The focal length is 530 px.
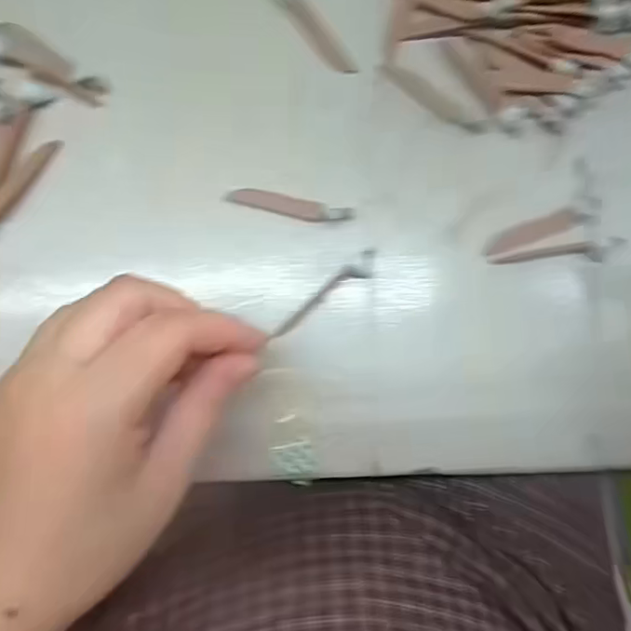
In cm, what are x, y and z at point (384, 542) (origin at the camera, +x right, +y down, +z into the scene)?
(4.3, 14.1, 33.0)

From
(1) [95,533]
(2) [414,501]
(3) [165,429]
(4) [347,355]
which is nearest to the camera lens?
(1) [95,533]

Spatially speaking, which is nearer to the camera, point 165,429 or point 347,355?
point 165,429

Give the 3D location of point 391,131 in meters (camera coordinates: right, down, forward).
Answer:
(0.037, -0.089, 0.256)

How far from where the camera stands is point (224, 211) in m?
0.250

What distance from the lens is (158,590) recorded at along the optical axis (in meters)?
0.323

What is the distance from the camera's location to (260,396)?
0.244 m

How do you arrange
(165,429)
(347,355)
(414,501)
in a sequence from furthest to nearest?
(414,501) > (347,355) > (165,429)

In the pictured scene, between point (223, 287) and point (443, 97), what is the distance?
141mm

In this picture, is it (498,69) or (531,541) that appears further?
(531,541)

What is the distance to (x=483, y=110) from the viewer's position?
259mm

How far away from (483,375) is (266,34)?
19.7 centimetres

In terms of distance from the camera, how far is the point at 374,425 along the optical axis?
248mm

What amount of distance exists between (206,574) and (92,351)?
0.698ft

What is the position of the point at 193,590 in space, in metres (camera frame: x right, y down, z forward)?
(-0.073, 0.164, 0.317)

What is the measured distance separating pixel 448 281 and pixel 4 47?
0.770ft

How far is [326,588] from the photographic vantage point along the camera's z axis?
0.303 metres

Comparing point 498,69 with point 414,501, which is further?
point 414,501

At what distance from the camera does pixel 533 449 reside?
0.250m

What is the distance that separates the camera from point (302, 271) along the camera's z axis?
25.0 centimetres

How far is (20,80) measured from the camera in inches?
9.66

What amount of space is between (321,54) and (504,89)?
3.59 inches

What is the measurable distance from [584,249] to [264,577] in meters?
0.251
